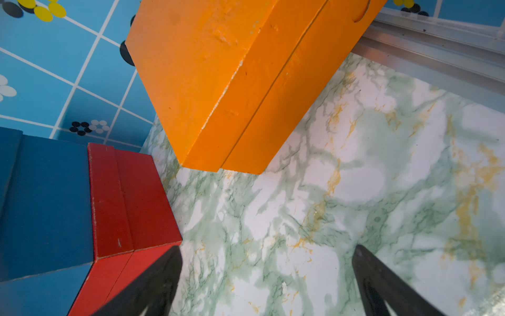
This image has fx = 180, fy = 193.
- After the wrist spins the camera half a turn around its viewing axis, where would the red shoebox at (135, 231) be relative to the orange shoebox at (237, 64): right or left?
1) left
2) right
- 2)
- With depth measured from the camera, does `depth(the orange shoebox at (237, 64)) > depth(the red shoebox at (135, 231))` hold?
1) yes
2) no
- 2)
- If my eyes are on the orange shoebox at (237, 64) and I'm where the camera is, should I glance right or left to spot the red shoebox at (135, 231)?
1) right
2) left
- 2)
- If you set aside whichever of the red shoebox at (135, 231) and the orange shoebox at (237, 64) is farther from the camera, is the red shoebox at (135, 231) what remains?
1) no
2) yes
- 1)
